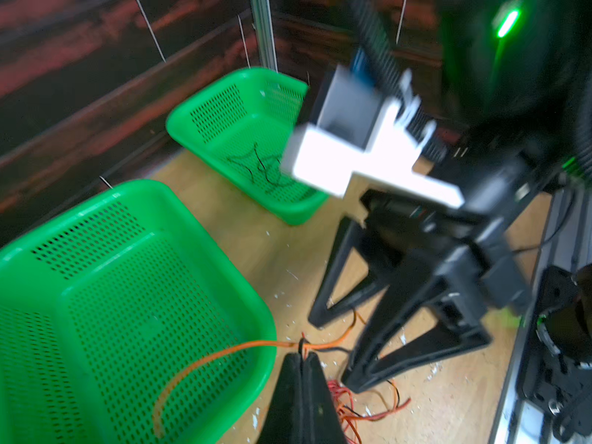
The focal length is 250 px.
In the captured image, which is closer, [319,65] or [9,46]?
[9,46]

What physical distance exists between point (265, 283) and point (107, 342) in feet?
0.780

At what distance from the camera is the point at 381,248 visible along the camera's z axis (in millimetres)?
170

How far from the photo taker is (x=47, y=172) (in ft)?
1.401

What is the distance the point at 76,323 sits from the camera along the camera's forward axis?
374 mm

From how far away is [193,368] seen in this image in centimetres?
32.7

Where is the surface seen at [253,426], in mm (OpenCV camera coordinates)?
(-52, 235, 302)

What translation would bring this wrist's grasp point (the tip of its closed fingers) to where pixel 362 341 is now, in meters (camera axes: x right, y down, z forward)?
(0.037, 0.012, 0.046)

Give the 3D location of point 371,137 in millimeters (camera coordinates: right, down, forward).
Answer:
(32, -34, 107)

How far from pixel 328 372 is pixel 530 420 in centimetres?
23.9

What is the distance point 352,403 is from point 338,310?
0.209m

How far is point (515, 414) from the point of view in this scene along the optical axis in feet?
0.957

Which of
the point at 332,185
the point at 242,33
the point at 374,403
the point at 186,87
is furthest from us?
the point at 242,33

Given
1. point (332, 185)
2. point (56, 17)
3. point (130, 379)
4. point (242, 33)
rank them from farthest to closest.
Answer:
point (242, 33) > point (56, 17) > point (130, 379) > point (332, 185)

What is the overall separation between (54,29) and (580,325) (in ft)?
2.545

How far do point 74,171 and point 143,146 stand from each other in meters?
0.131

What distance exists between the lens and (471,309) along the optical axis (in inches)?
4.83

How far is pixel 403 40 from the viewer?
0.476m

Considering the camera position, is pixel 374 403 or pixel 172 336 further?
pixel 172 336

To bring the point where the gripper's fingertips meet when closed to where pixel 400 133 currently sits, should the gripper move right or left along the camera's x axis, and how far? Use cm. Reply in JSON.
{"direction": "right", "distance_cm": 4.8}

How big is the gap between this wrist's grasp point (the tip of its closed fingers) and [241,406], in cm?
19.2

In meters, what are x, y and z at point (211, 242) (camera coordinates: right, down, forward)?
(-0.112, 0.025, 0.330)

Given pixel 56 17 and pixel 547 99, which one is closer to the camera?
pixel 547 99

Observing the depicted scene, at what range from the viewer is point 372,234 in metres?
0.174

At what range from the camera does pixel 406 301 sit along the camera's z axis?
0.419ft

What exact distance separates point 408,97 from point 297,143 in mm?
58

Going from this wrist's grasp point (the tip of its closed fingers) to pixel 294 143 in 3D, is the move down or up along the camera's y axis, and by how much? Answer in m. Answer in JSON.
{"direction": "up", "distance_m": 0.085}
